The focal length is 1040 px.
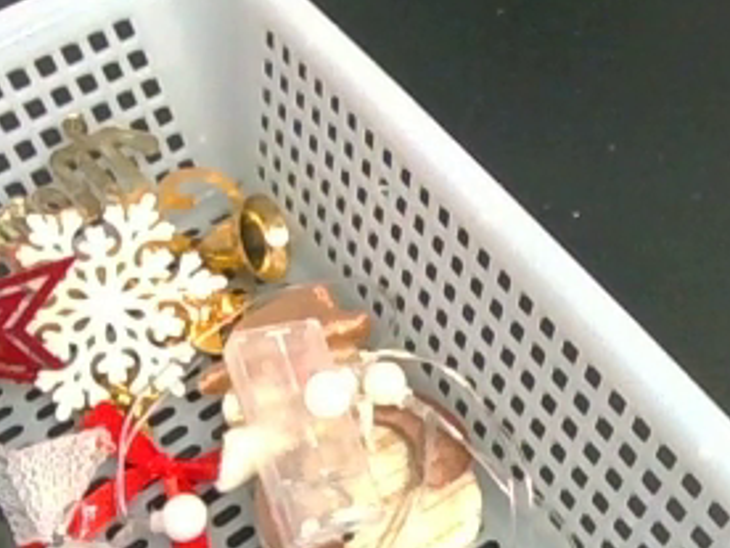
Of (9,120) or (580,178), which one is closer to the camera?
(9,120)

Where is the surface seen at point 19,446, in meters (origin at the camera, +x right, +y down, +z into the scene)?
(-0.124, 0.061, 0.402)

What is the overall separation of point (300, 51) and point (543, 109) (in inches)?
5.82

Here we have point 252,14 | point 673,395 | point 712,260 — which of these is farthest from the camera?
point 712,260

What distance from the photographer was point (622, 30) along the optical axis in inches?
19.54

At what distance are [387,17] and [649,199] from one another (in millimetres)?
165

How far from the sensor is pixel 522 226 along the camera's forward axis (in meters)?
0.311

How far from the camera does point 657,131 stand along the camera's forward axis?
0.461 m

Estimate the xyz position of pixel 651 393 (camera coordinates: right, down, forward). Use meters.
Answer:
(0.079, 0.033, 0.281)

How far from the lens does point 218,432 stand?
0.401m

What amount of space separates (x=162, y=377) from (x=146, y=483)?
40 mm

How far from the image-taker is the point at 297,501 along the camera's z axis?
343 millimetres

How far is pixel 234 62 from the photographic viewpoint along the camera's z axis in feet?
1.344

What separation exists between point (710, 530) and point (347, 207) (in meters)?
0.175

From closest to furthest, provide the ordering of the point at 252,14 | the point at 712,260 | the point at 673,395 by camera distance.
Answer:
the point at 673,395 < the point at 252,14 < the point at 712,260

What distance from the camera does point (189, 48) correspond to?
41.0 centimetres

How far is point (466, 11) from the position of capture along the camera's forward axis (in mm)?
512

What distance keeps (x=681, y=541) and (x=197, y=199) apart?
230mm

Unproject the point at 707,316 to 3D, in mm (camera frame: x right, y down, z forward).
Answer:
(139, 17, 410)

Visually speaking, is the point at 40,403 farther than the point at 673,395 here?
Yes

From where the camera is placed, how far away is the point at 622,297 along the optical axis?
418mm

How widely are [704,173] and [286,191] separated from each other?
183 millimetres

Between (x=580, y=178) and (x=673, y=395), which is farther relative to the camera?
(x=580, y=178)
